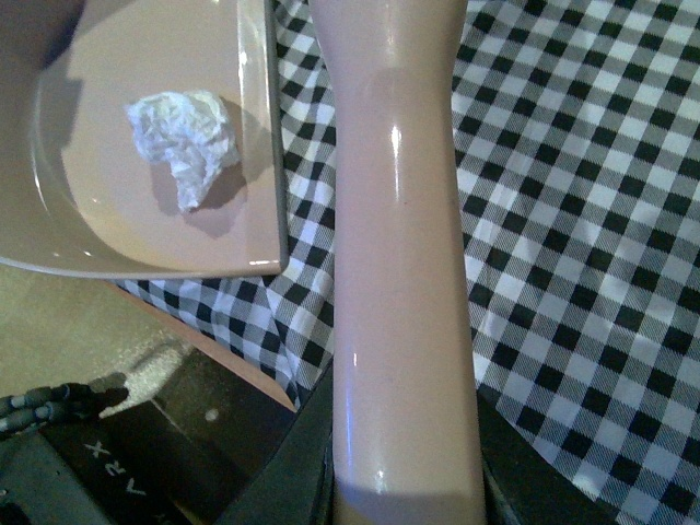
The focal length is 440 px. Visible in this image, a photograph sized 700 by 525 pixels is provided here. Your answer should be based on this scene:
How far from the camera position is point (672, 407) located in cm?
18.6

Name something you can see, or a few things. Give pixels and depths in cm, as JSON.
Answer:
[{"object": "pink brush handle", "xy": [399, 273], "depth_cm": 7.5}]

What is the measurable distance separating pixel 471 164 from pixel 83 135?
22.5 centimetres

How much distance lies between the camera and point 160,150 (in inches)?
9.27

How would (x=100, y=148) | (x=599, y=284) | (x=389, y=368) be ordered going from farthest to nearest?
1. (x=100, y=148)
2. (x=599, y=284)
3. (x=389, y=368)

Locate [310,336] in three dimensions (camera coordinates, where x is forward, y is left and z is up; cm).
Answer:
(20.7, 1.9, -3.3)

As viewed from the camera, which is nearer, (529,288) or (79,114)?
(529,288)

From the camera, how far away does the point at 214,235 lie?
0.229 meters

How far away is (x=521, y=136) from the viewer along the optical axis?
8.76 inches

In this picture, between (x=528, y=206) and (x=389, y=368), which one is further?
(x=528, y=206)

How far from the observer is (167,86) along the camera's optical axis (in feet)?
0.836

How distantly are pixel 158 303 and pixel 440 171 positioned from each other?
20.5 centimetres

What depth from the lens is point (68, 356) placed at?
0.933 m

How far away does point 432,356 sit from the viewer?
0.236 feet

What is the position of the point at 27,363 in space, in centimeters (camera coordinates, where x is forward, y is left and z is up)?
(94.5, 70.7, -21.1)

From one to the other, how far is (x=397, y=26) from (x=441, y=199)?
0.122 ft

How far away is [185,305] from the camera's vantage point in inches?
9.18

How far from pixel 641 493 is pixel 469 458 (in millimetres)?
167
